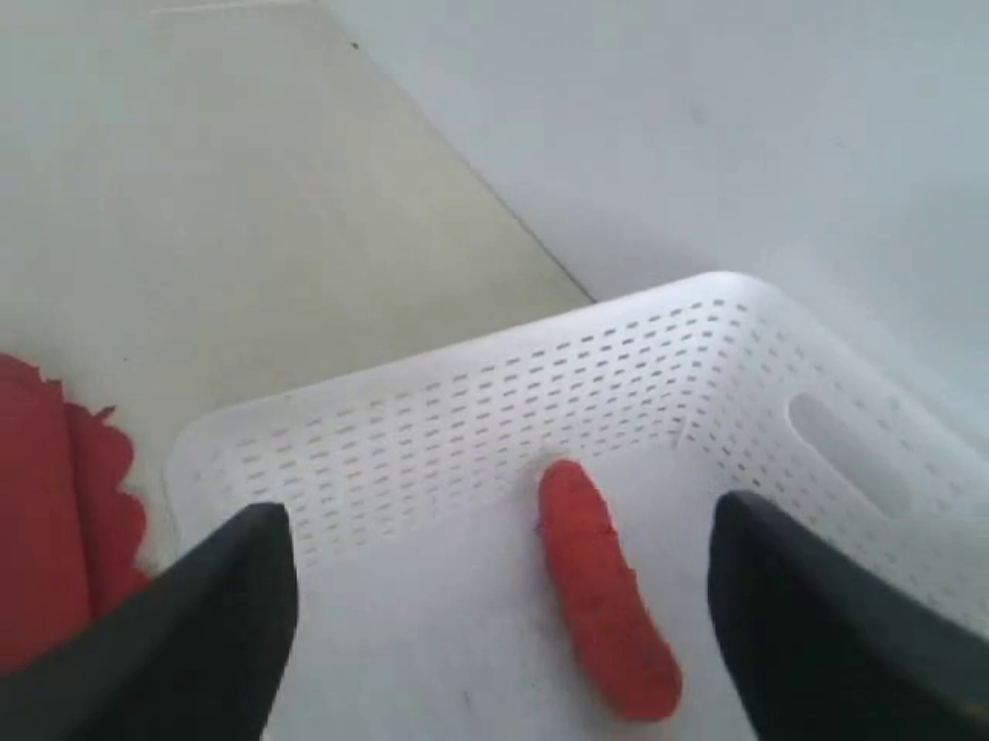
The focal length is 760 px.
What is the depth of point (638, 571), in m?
0.292
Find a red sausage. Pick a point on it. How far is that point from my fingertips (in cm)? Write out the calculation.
Where the fingertips would meet: at (501, 553), depth ≈ 12.0 cm
Red sausage: at (606, 595), depth ≈ 26.9 cm
Ahead = object depth − fingertip depth = 26.9 − 12.0 = 14.9 cm
Right of the fingertips ≈ 3.9 cm
Down from the fingertips ≈ 5.6 cm
Straight-line distance = √(ahead² + right² + down²) = √(14.9² + 3.9² + 5.6²) = 16.4 cm
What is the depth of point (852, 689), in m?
0.078
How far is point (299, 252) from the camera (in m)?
0.431
